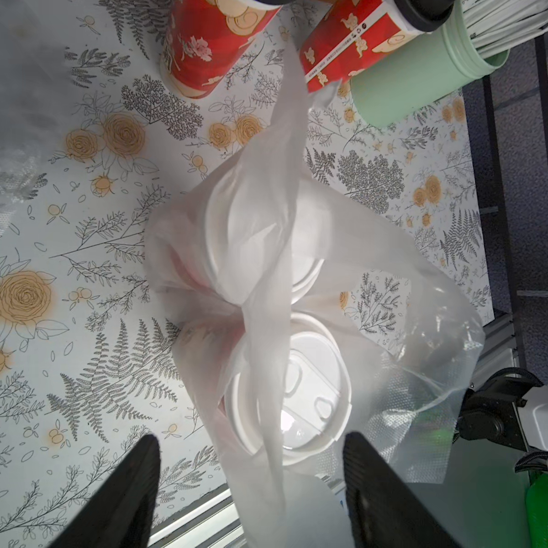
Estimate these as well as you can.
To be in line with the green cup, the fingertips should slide 22.0 cm right.
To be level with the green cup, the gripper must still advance 36.0 cm.
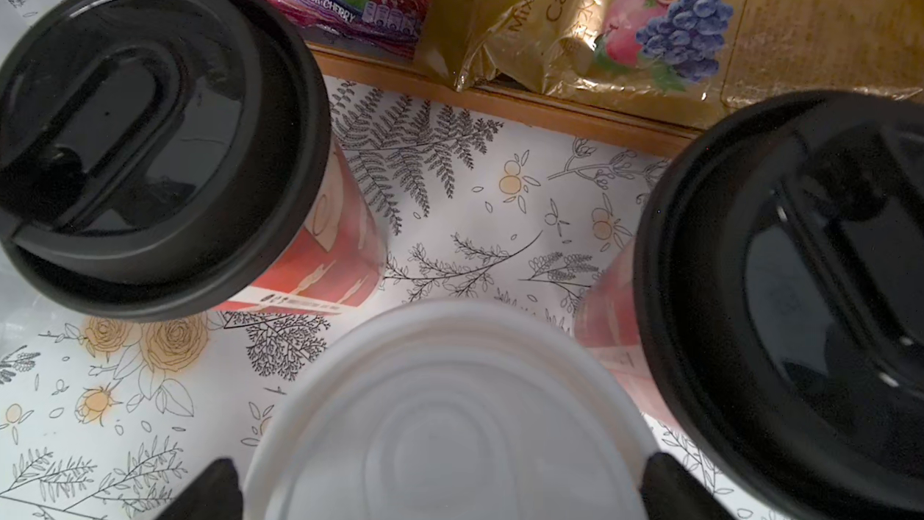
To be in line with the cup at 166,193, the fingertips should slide 6.2 cm left.
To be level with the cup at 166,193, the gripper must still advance 3.8 cm.
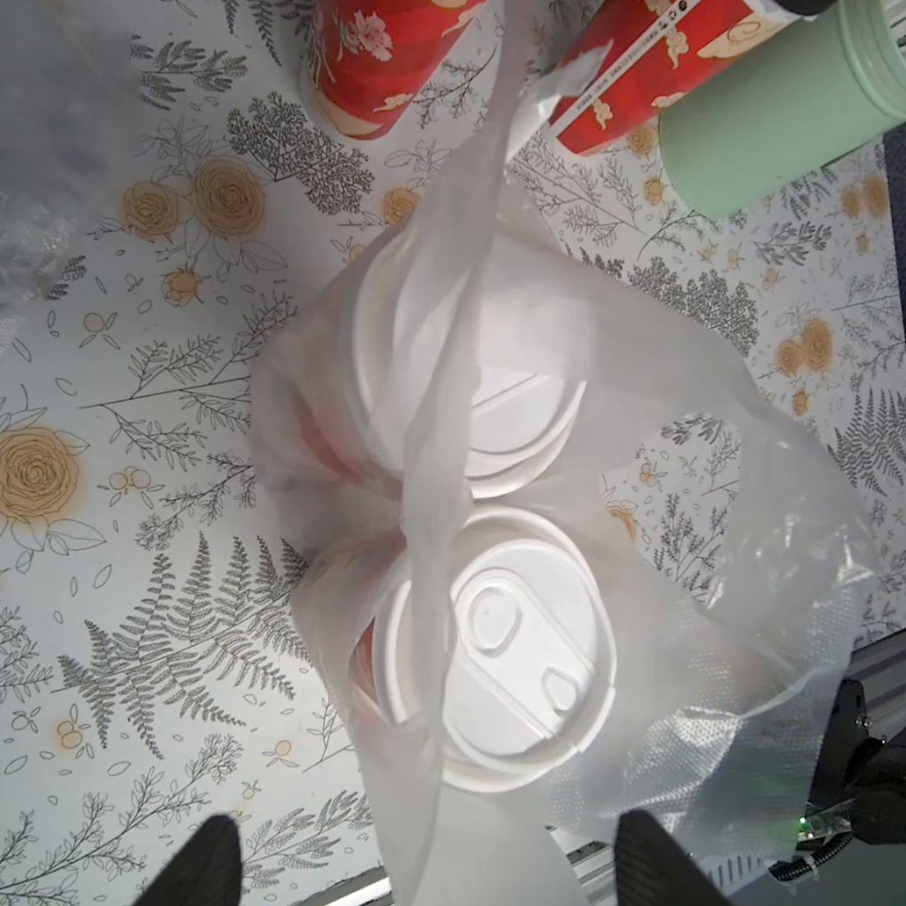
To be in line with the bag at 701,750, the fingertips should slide 9.6 cm right.
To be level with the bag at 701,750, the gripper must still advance 8.2 cm.
